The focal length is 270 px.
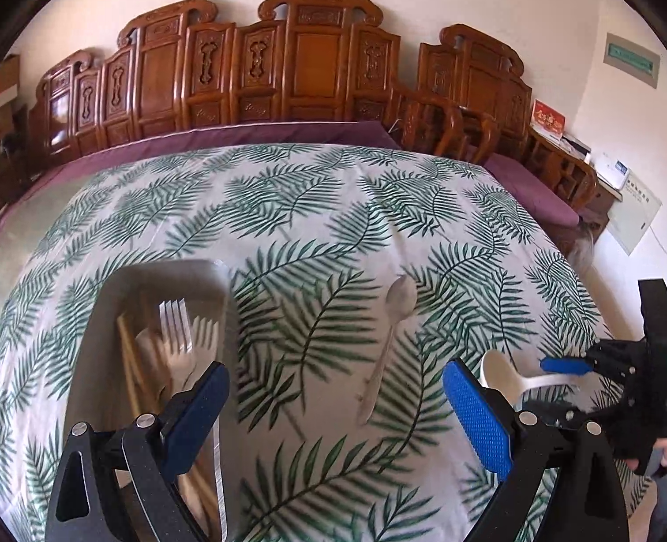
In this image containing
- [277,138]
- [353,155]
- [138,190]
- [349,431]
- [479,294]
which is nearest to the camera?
[349,431]

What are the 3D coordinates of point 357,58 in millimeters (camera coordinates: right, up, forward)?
(95, 899, 884)

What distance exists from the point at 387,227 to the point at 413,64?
43.93 inches

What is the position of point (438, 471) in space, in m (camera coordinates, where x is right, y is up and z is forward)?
(0.077, -0.145, 0.147)

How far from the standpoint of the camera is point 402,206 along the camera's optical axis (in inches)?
15.01

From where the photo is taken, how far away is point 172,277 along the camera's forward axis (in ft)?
0.658

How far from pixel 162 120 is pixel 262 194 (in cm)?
102.3

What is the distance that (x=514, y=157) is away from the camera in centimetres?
115.1

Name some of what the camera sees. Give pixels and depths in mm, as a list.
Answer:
- round table (315, 200): 362 mm
- slim metal spoon (391, 331): 232 mm
- grey metal tray (161, 278): 200 mm

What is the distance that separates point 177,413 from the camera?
0.069m

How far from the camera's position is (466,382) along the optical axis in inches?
3.52

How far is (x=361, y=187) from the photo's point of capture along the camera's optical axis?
0.405 m

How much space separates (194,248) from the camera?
0.908ft

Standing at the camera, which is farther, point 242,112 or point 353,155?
point 242,112

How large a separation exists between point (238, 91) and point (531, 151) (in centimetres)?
145.4

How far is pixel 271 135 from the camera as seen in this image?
85.2 cm

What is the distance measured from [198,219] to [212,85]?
962 mm

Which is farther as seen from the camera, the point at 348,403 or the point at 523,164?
the point at 523,164
